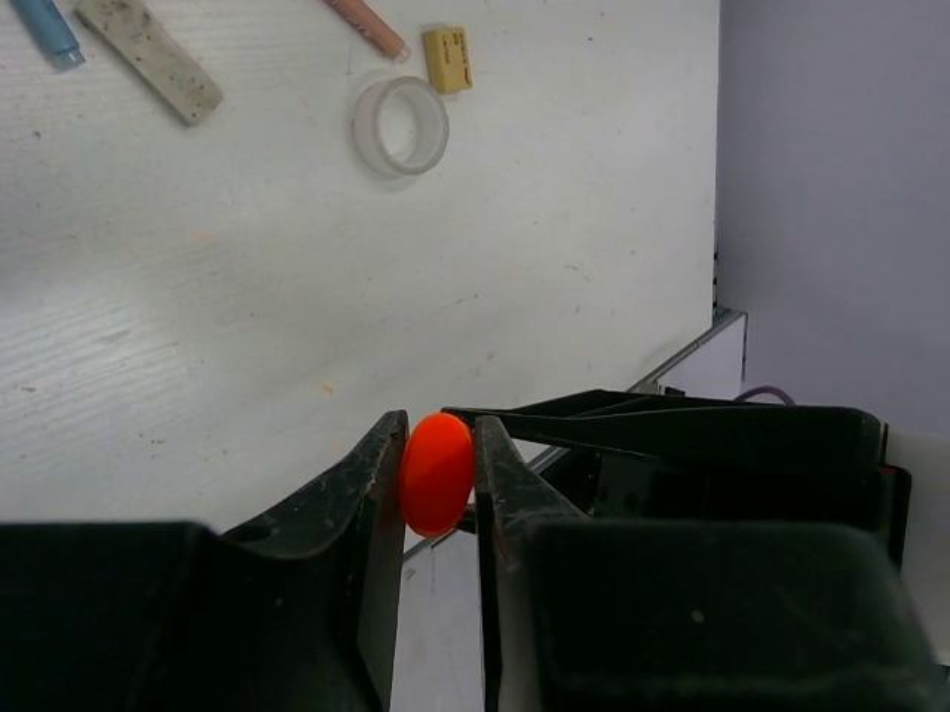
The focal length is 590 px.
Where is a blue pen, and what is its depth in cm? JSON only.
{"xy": [61, 45], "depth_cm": 20.9}
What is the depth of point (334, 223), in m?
0.309
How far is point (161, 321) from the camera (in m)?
0.262
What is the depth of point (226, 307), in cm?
28.1
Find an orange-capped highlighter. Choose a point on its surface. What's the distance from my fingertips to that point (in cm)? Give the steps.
Where the fingertips would meet: at (443, 427), depth ~ 14.9 cm
Orange-capped highlighter: at (437, 478), depth ~ 12.4 cm
Forward = object depth - fingertip depth = 12.4 - 14.9 = -2.5 cm
Right of the fingertips ~ 0.0 cm
Down from the fingertips ~ 0.8 cm
Distance = sqrt(forward**2 + right**2 + down**2) = sqrt((-2.5)**2 + 0.0**2 + 0.8**2) = 2.6 cm
